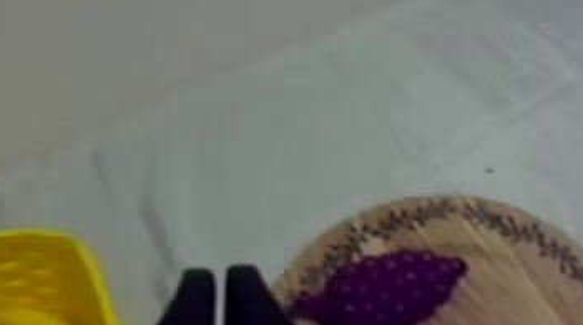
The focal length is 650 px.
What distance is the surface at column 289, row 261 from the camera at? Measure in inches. It's 22.3 inches away.
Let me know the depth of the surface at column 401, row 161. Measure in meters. Approximately 0.633 meters.
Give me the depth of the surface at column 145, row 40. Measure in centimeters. Approximately 60.8 centimeters.
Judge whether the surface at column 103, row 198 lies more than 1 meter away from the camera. Nope
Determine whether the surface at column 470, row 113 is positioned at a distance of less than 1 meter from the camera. Yep
